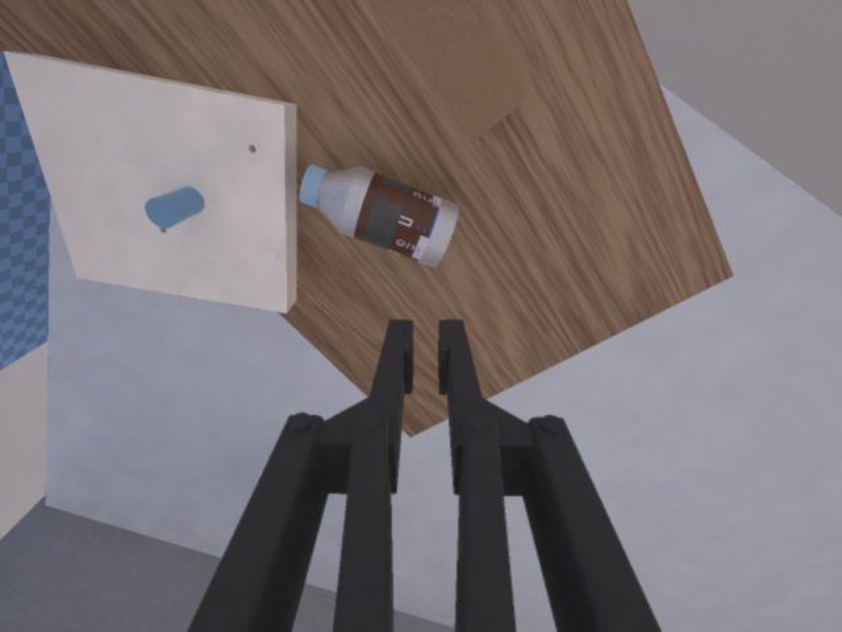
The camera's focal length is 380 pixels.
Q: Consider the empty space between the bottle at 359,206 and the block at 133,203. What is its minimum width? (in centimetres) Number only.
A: 1.4
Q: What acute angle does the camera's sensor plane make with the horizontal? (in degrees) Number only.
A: 30
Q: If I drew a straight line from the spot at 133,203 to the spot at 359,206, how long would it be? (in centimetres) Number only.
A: 19.3
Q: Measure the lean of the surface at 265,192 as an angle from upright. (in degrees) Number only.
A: 90
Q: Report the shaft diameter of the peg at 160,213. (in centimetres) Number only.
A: 2.2
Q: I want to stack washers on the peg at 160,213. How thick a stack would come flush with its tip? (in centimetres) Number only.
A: 3.8
